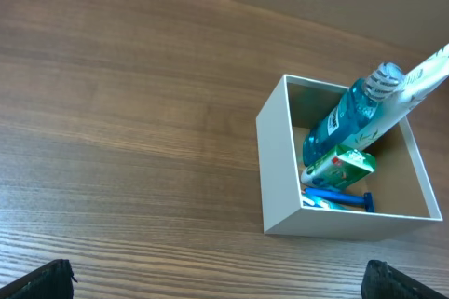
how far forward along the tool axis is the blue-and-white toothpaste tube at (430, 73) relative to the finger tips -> Around 0.271 m forward.
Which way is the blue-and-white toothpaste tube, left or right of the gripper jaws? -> The blue-and-white toothpaste tube? right.
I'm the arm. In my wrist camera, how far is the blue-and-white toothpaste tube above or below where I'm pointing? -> Shift 0.022 m up to line up.
